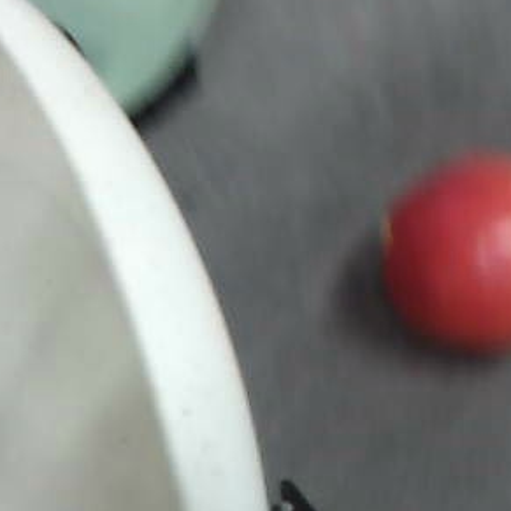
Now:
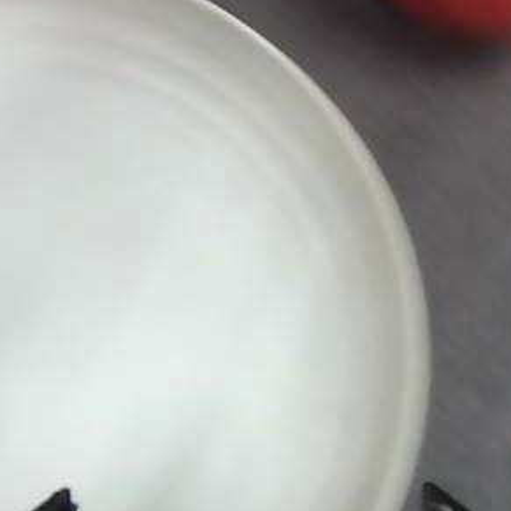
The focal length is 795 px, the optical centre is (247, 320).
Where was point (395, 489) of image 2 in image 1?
out of view
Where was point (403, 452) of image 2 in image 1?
out of view
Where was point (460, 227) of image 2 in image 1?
[463, 478]
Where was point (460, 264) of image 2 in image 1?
[464, 505]
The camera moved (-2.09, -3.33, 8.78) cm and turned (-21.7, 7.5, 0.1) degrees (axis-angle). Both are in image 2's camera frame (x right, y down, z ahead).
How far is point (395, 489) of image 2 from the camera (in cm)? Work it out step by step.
Same point in image 1: out of view, so can't triangulate
Estimated depth ≈ 22.2 cm
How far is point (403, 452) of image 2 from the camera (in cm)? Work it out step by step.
Same point in image 1: out of view, so can't triangulate
Estimated depth ≈ 22.5 cm
